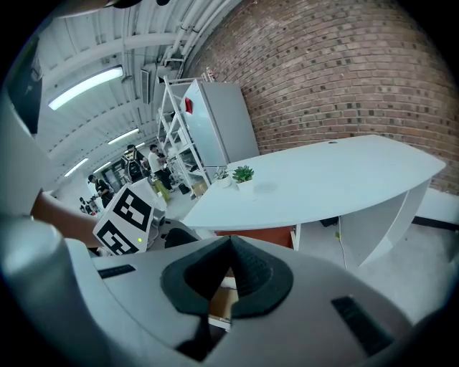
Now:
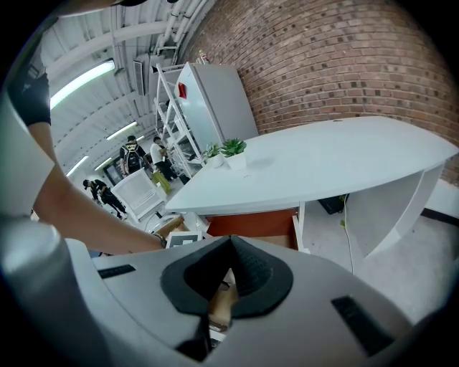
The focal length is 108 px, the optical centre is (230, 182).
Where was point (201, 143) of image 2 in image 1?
[204, 157]
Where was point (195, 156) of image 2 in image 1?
[197, 168]
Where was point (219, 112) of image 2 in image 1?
[223, 129]
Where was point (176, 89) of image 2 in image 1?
[182, 103]
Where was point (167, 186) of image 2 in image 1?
[166, 195]
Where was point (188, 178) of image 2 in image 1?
[188, 189]
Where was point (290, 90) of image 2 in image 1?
[289, 110]
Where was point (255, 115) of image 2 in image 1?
[256, 132]
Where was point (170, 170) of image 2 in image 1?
[169, 179]
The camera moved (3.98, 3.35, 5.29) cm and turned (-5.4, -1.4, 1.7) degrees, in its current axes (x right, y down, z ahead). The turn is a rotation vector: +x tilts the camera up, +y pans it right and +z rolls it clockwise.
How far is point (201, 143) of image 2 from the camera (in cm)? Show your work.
In image 1: (204, 157)
Lens distortion: small
Without the rotation = (204, 157) rotated by (5.4, 1.4, -1.7) degrees = (205, 147)
Parallax in x = 205 - 201 = 4 px, too small to triangulate
Depth: about 118.6 cm
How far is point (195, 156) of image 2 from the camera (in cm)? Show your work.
In image 1: (197, 168)
Lens distortion: small
Without the rotation = (197, 168) rotated by (5.4, 1.4, -1.7) degrees = (199, 159)
Parallax in x = 199 - 195 = 4 px, too small to triangulate
Depth: about 171.5 cm
